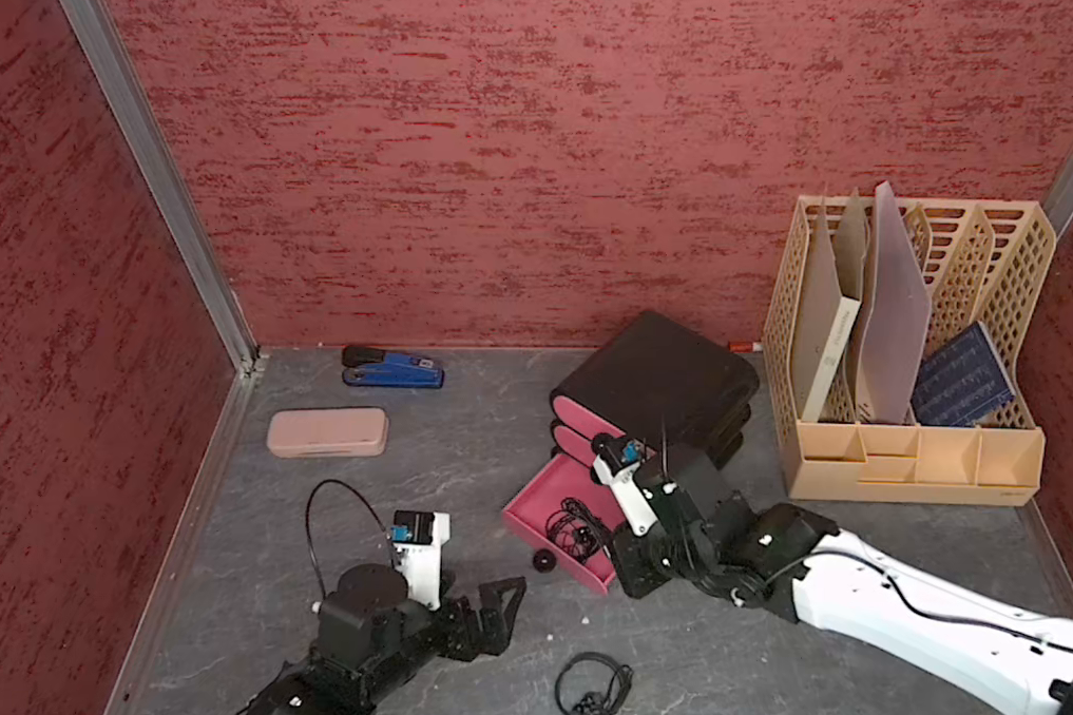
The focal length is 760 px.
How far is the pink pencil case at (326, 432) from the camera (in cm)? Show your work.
Edge pixels: (267, 432), (386, 432)
Real span ≈ 17.3 cm
Apparent span = 386 − 267 = 119 px
Depth = focal length × real span / apparent span = 760 × 17.3 / 119 = 110.5 cm
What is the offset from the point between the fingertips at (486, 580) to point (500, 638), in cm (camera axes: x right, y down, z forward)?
2.4, 3.6, -9.2
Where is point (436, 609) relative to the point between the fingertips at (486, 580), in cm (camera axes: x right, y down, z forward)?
-3.6, 0.7, -9.7
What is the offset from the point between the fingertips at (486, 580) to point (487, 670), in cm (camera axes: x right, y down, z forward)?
-0.9, 12.4, 8.7
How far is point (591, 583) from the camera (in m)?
0.934
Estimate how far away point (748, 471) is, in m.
1.094
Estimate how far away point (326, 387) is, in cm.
119.1
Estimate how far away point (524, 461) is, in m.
1.104
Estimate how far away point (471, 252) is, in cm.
112.2
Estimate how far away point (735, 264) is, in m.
1.139
